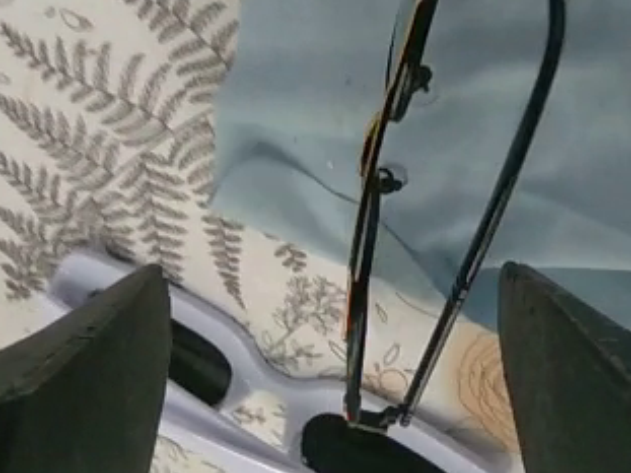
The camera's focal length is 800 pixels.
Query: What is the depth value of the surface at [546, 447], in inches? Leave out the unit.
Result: 4.7
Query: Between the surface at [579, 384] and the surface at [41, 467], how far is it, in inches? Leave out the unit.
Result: 2.6
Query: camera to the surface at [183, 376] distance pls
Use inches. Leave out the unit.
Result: 9.8
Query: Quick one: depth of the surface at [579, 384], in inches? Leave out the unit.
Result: 4.0
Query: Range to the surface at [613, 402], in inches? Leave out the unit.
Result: 3.5
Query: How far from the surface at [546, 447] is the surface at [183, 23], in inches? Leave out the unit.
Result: 5.3
